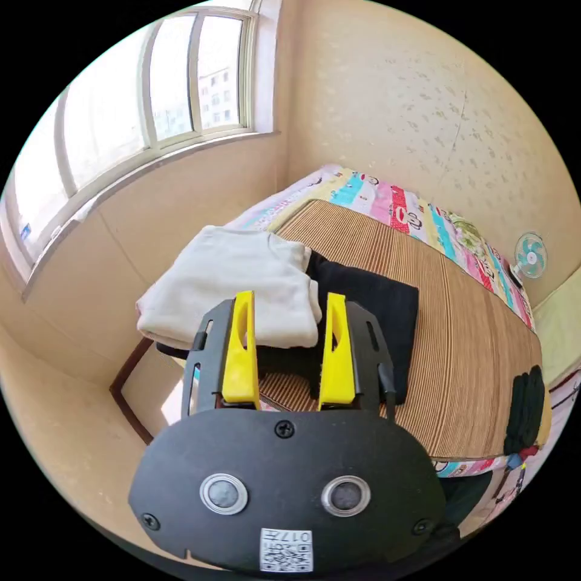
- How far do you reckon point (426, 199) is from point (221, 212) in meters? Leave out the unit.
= 1.770
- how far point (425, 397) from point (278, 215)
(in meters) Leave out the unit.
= 0.830
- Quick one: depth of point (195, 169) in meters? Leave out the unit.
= 0.760
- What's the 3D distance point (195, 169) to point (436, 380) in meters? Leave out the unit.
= 1.470
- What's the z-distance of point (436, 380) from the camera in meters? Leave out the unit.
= 0.340
